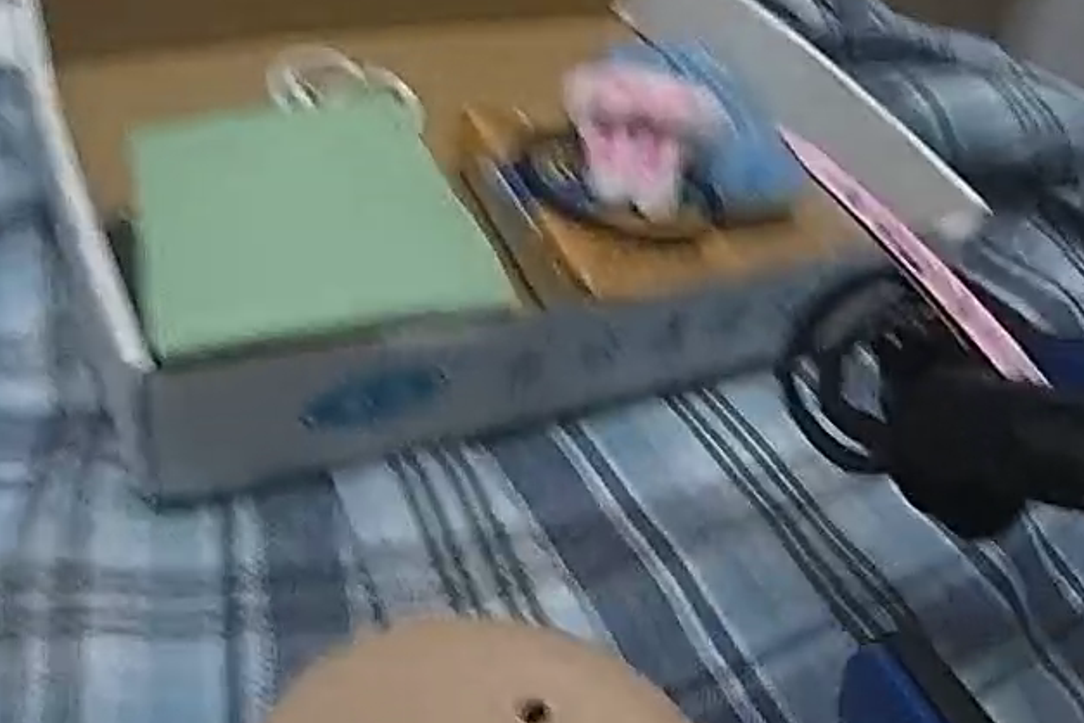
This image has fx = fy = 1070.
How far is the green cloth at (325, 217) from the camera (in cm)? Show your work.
True size ≈ 7.1 cm
Opposite edges: (135, 246), (458, 197)
Size in pixels = sqrt((458 - 135)^2 + (246 - 197)^2) = 327 px
Distance from the camera = focal length * true size / size in pixels = 1070 * 7.1 / 327 = 23.2 cm
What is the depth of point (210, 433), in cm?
20.0
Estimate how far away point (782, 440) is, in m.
0.25
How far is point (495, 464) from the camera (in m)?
0.23
